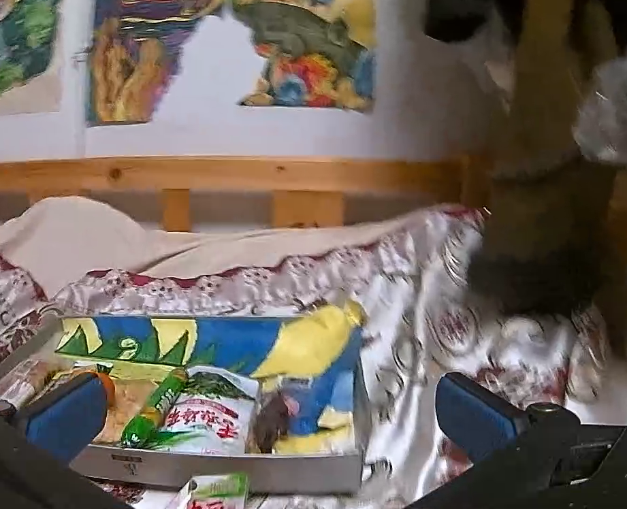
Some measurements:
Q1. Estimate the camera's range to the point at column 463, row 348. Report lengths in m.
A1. That's 0.513 m.

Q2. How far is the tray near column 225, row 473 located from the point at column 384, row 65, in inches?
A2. Around 30.0 in, point to point.

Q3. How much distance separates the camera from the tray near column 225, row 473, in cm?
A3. Looks like 32.9 cm.

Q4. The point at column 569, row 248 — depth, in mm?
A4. The point at column 569, row 248 sits about 470 mm away.

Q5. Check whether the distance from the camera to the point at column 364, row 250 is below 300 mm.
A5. Nope.

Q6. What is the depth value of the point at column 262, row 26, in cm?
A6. Somewhere near 85.0 cm.

